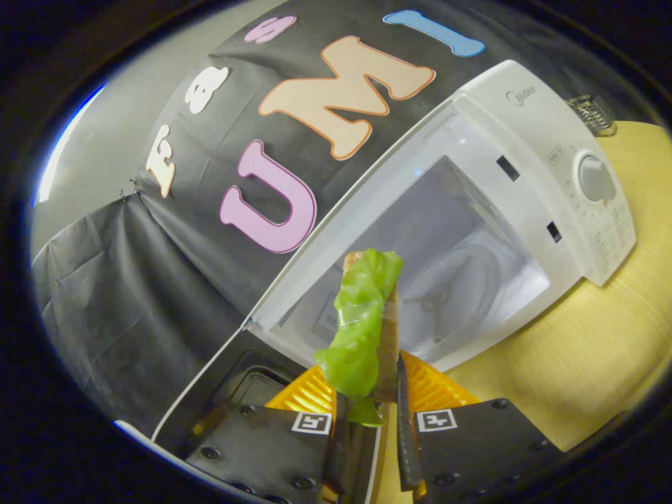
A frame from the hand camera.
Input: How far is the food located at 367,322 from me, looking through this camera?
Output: About 0.104 m
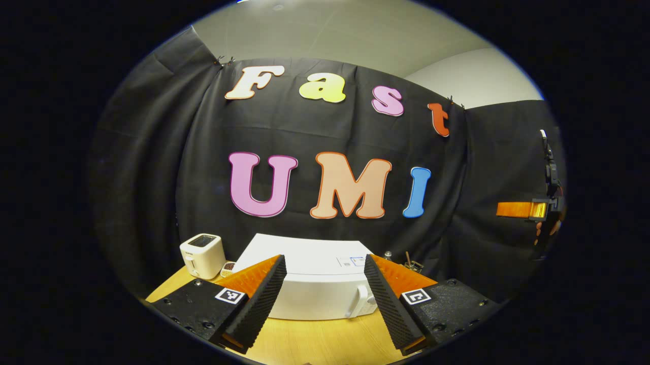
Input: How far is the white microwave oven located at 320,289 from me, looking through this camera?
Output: About 0.295 m
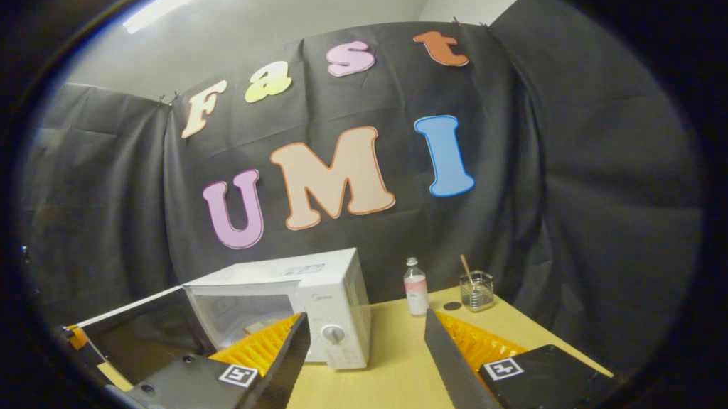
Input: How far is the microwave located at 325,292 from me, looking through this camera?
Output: About 0.356 m
